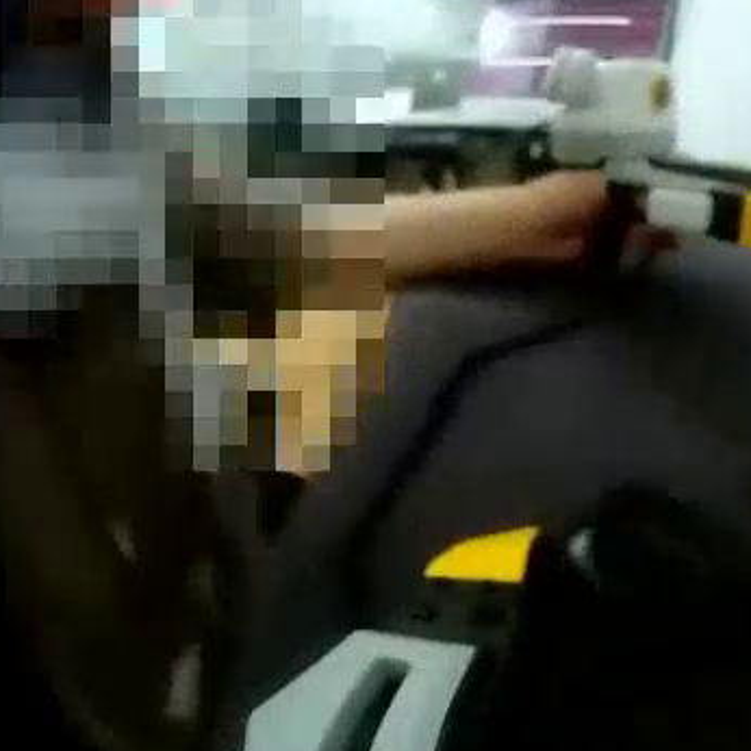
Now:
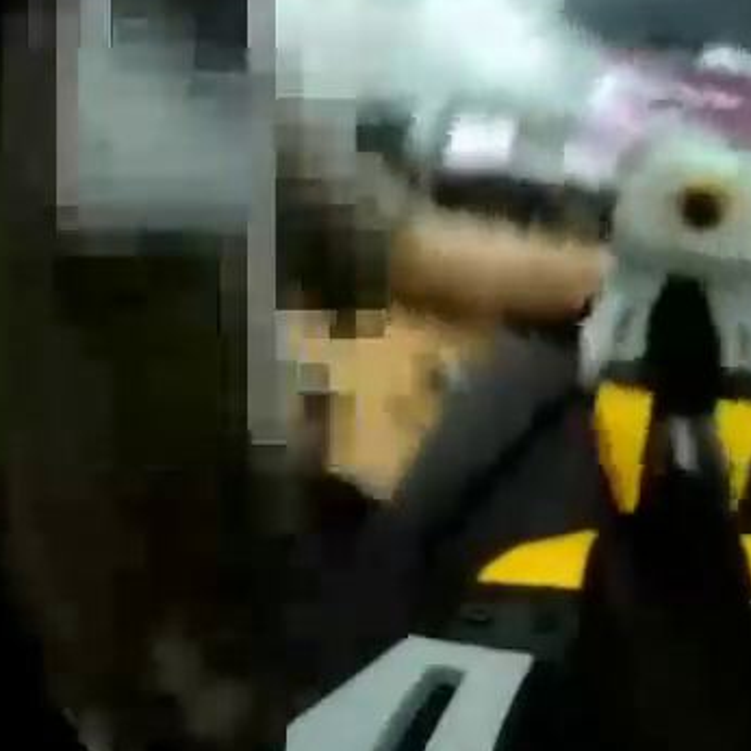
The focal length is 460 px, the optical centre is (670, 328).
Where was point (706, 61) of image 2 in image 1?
out of view
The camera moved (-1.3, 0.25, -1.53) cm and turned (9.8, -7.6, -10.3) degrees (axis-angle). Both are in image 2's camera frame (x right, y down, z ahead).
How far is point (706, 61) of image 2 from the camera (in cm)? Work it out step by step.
Same point in image 1: out of view, so can't triangulate
Depth: about 73.6 cm
